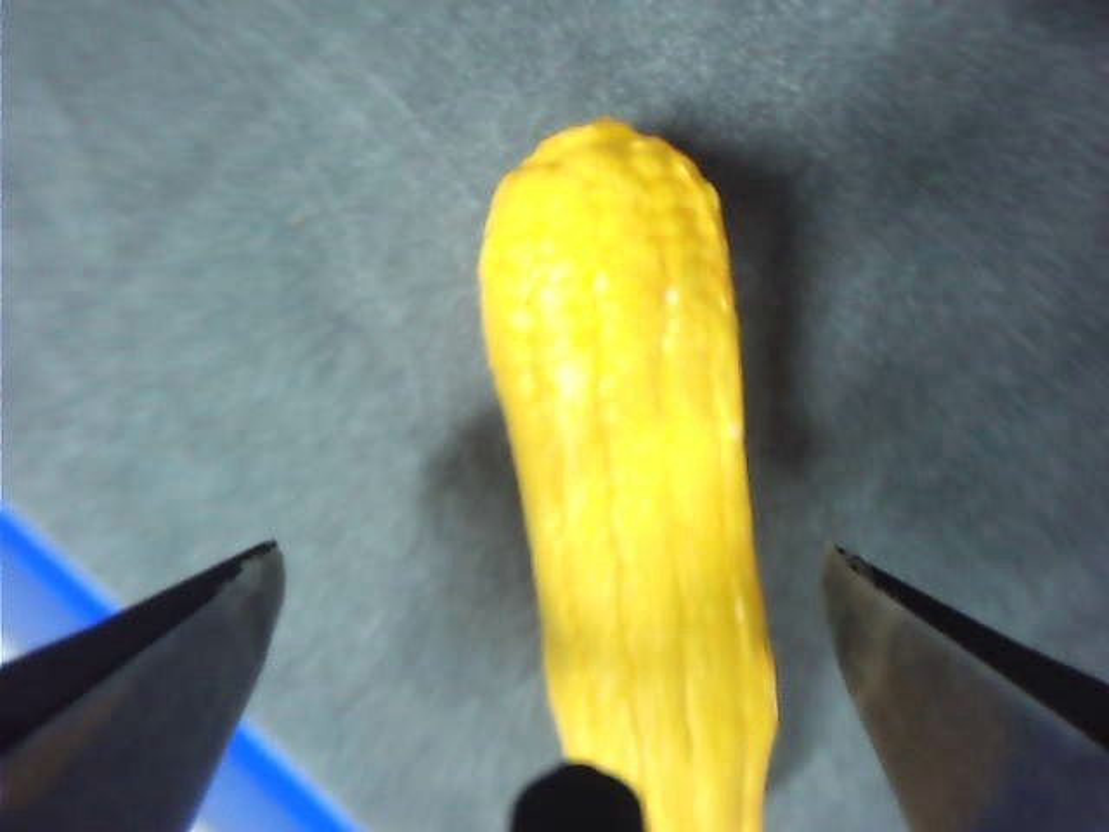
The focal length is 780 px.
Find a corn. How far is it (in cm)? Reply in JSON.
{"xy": [633, 470], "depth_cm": 11.6}
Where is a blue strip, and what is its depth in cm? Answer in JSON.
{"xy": [279, 763], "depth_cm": 17.7}
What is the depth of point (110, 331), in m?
0.167
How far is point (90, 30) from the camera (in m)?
0.158
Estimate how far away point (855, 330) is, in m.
0.149
